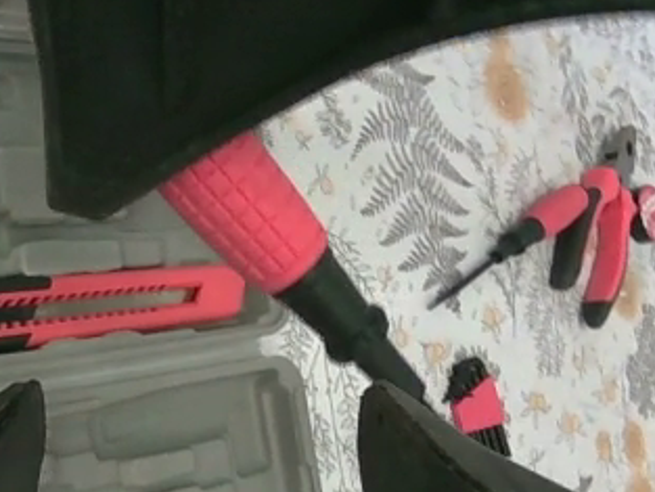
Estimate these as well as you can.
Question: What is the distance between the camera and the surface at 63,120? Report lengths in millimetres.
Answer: approximately 144 millimetres

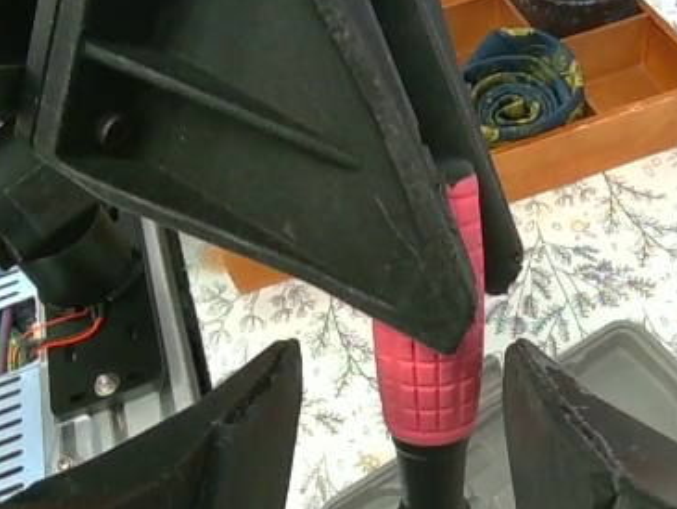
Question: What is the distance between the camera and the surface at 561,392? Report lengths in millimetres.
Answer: approximately 106 millimetres

